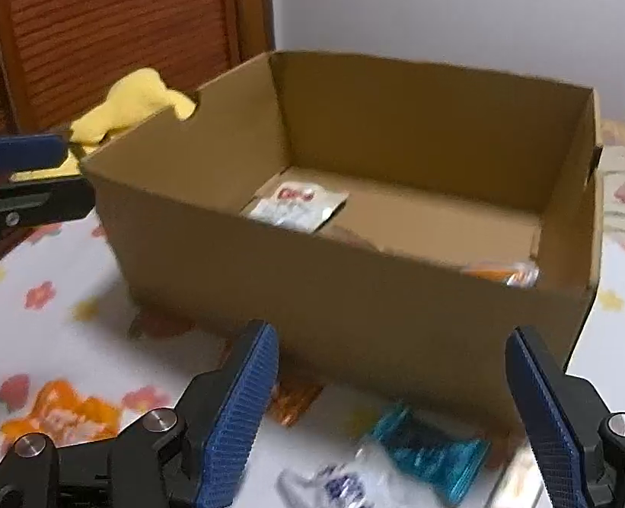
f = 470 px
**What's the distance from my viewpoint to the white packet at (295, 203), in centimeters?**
~42 centimeters.

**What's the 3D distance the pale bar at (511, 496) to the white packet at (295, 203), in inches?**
~12 inches.

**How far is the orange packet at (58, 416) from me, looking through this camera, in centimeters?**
~25 centimeters.

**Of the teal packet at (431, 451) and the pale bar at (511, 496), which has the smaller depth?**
The pale bar.

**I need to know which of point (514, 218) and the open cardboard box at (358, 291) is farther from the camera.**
Point (514, 218).

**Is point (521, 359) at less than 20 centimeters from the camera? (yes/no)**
Yes.

